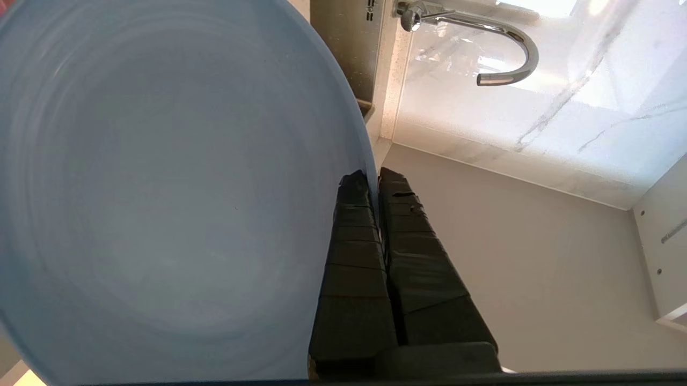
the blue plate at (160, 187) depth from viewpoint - 148 millimeters
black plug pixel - not in this picture
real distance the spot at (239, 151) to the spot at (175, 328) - 83 millimeters
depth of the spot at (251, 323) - 147 millimeters
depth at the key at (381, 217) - not in the image
